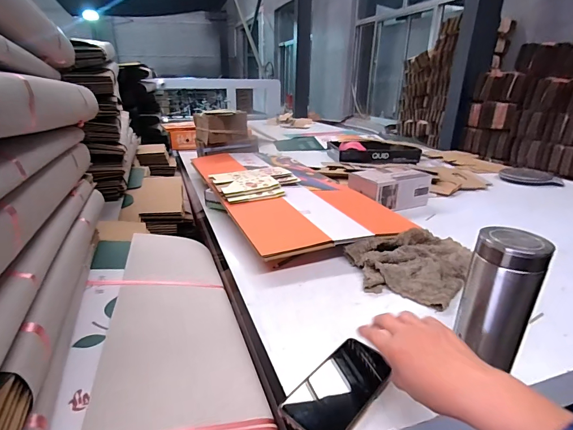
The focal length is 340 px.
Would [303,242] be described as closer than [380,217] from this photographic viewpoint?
Yes

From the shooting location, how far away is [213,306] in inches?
22.27

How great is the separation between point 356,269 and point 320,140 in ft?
5.088

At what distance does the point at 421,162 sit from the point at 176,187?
3.842 feet

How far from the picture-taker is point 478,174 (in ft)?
4.876

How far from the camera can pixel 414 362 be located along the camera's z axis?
0.357 metres

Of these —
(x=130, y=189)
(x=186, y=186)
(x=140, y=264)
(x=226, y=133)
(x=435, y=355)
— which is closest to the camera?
(x=435, y=355)

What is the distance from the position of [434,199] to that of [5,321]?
45.66 inches

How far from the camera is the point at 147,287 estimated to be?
22.51 inches

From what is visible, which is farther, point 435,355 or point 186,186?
point 186,186

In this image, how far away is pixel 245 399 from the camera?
432mm

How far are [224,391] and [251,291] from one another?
0.218 metres

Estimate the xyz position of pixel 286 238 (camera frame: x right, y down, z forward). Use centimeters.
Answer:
(-0.1, 4.9, 72.5)

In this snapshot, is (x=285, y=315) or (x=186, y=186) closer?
(x=285, y=315)

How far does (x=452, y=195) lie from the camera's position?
1.213 m

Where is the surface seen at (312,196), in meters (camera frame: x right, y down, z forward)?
(0.071, -0.054, 0.967)

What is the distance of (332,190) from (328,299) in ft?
1.640

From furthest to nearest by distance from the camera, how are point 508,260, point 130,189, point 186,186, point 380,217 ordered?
point 186,186 → point 130,189 → point 380,217 → point 508,260

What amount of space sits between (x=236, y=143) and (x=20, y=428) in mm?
1273

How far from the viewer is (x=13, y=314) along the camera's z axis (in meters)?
0.270

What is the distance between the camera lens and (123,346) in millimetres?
434

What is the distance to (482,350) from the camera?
1.399 feet

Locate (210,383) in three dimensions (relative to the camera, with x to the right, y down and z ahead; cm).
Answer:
(-9.9, 21.8, 43.4)
